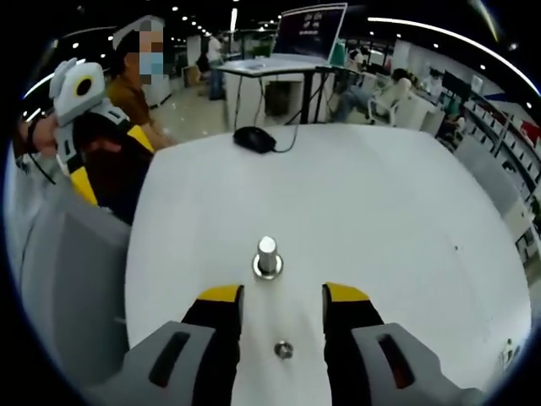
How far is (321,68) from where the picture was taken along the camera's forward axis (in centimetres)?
37.7

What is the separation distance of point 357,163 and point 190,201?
0.355 metres

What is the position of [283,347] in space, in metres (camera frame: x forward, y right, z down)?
(0.153, 0.007, 0.156)

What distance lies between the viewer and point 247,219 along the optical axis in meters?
0.267

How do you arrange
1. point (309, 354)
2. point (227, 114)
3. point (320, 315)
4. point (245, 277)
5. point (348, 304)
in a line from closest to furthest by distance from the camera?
point (348, 304) → point (309, 354) → point (320, 315) → point (245, 277) → point (227, 114)

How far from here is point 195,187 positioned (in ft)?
1.012

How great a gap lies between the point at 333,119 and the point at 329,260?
211.9cm

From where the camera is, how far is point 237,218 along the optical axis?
0.267 m

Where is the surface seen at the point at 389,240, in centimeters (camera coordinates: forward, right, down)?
(24.4, 18.0, 5.6)

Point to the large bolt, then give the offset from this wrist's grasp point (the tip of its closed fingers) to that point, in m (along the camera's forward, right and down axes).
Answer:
(267, 255), offset (0.044, -0.013, -0.013)

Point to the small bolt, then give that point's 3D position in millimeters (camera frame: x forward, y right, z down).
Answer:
(283, 348), at (151, 7, 157)

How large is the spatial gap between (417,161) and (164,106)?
4581 mm

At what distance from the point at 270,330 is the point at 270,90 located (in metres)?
2.437

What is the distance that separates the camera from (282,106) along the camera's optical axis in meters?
2.173

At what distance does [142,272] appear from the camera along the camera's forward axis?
19.6cm

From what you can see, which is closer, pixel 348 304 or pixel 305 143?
pixel 348 304

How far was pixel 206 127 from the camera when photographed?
2.120 metres

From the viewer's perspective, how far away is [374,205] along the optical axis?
291 mm

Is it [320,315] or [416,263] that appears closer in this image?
[320,315]
